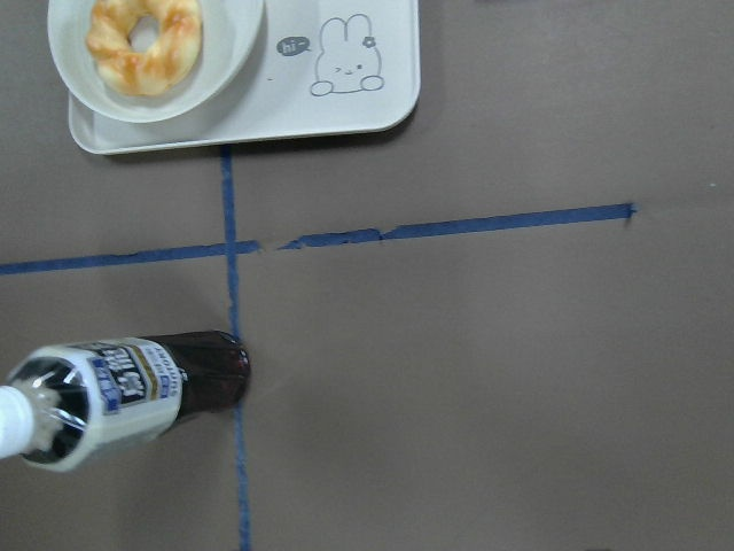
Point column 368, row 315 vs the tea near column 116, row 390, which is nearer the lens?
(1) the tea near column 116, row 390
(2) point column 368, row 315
1
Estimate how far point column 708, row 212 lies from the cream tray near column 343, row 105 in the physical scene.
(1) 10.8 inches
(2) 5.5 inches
1
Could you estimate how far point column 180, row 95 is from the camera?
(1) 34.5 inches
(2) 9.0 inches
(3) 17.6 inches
3
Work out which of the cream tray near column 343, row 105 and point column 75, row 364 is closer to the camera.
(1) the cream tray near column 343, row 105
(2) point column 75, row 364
2
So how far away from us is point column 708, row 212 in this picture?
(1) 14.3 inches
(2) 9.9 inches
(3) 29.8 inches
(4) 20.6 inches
1
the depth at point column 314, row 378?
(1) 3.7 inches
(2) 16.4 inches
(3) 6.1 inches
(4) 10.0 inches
2
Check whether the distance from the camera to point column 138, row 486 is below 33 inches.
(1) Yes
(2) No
1
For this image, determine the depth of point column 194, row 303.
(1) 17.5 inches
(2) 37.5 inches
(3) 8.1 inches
1
